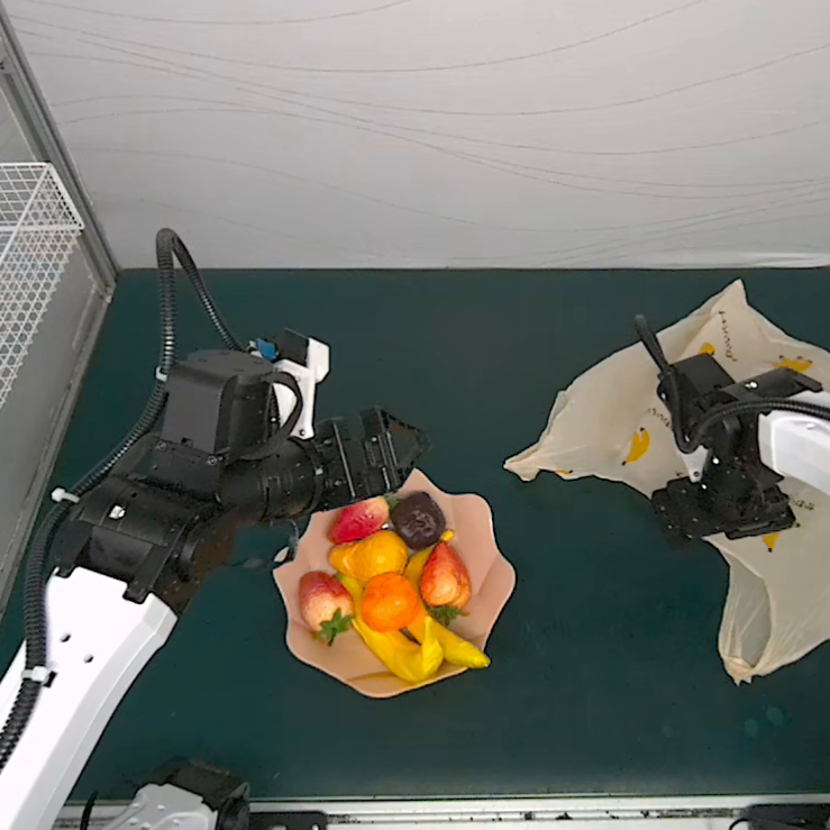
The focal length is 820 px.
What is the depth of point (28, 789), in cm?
40.9
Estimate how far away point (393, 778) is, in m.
0.794
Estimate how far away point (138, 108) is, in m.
1.056
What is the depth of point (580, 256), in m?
1.277
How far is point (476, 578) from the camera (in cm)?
89.4
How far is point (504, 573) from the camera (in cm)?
87.4
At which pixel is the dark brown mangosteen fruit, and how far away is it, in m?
(419, 520), 0.896 m
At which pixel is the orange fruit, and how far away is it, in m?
(389, 602), 0.830 m
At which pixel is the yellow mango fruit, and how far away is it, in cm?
(382, 554), 87.9 cm
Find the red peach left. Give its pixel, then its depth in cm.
(326, 603), 83.9 cm
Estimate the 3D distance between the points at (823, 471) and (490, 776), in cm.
44.5
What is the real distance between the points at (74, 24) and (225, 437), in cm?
68.5
